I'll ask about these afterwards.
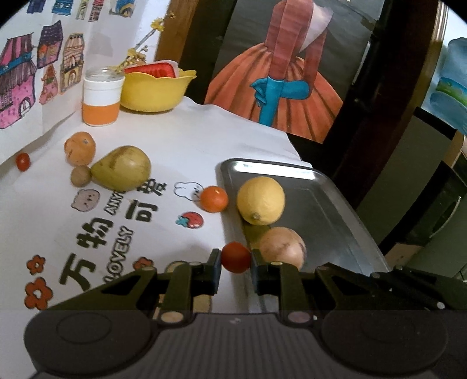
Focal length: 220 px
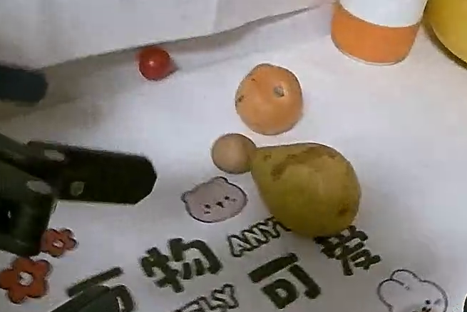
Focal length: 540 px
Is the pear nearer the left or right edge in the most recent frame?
right
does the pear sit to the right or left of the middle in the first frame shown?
left
